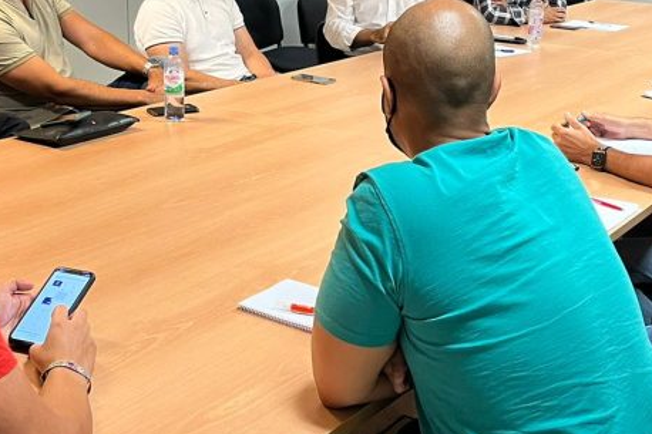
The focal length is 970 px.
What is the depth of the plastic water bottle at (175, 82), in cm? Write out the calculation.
Opposite edges: (173, 43), (177, 121)
True size across the line of sight ~ 24.2 cm
Size in the image = sqrt((177 - 173)**2 + (121 - 43)**2) = 78 px
Distance = focal length * true size / size in the image = 970 * 24.2 / 78 = 300.9 cm
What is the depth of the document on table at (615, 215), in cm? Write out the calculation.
Opposite edges: (595, 209), (639, 209)
True size across the line of sight ~ 10.7 cm
Size in the image = 639 - 595 = 44 px
Distance = focal length * true size / size in the image = 970 * 10.7 / 44 = 235.9 cm
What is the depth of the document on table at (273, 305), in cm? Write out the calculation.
Opposite edges: (240, 302), (313, 324)
True size across the line of sight ~ 14.0 cm
Size in the image = sqrt((313 - 240)**2 + (324 - 302)**2) = 76 px
Distance = focal length * true size / size in the image = 970 * 14.0 / 76 = 178.7 cm
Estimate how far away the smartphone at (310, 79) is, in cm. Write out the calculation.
Opposite edges: (292, 75), (334, 83)
True size across the line of sight ~ 16.0 cm
Size in the image = sqrt((334 - 292)**2 + (83 - 75)**2) = 43 px
Distance = focal length * true size / size in the image = 970 * 16.0 / 43 = 360.9 cm
